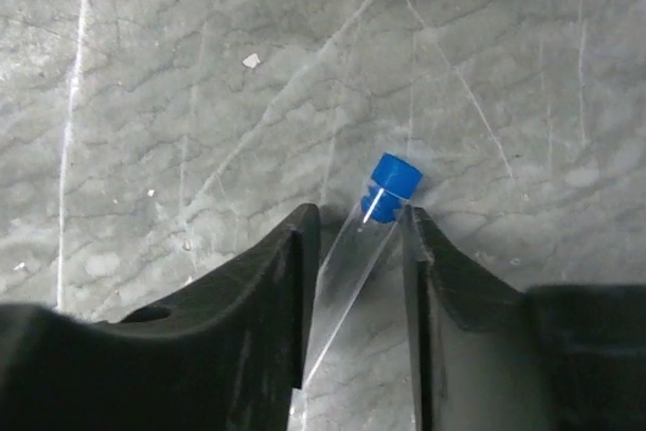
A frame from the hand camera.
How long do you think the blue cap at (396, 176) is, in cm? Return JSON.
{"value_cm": 1.9}
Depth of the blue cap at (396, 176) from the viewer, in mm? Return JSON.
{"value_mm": 148}
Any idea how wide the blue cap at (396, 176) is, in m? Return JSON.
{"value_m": 0.011}
